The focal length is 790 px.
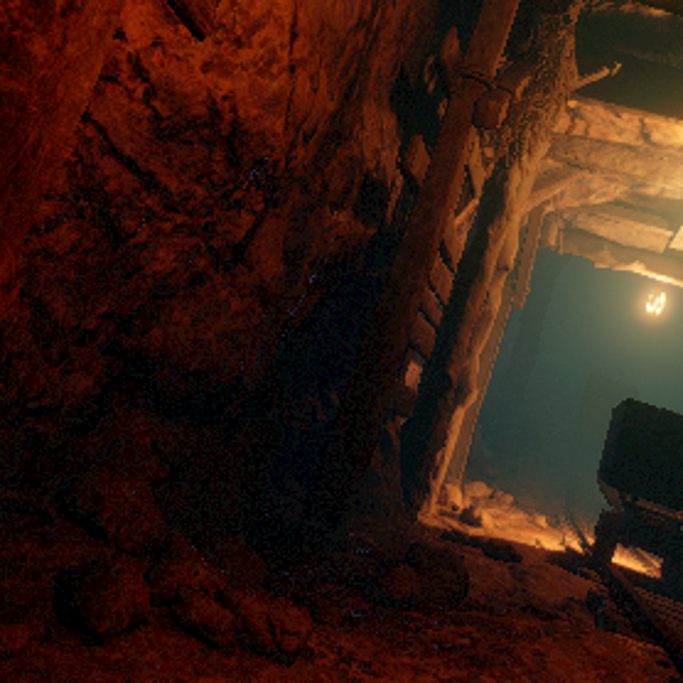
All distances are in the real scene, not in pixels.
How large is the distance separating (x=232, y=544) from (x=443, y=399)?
3915 mm

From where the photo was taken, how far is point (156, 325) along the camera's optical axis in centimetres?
352

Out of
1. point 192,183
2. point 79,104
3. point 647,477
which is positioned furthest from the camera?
point 647,477

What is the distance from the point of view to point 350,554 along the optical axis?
15.4 feet

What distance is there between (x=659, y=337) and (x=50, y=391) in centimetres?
2069

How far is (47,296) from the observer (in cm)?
286

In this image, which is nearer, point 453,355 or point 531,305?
point 453,355

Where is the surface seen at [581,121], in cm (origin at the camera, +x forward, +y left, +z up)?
(858, -277, 257)

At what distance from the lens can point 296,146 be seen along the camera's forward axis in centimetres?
374

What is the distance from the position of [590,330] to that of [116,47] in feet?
67.4

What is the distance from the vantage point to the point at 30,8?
1.15 meters

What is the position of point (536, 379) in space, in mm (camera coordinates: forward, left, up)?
(19995, -4986, -823)

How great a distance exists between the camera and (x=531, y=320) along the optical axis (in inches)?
674

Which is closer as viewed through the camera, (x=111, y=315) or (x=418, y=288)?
(x=111, y=315)

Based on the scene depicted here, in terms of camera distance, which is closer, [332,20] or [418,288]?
[332,20]

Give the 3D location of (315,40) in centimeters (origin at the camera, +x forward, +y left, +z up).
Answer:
(350, 12, 141)

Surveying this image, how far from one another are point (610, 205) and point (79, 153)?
897 centimetres

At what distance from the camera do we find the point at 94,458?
3.35 meters

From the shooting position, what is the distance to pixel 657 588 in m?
6.96

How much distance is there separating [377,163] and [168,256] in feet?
6.89

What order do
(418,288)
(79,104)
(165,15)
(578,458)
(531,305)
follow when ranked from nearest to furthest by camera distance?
(79,104), (165,15), (418,288), (578,458), (531,305)

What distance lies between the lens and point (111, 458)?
3.39 meters

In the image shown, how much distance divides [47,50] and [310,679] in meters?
1.91
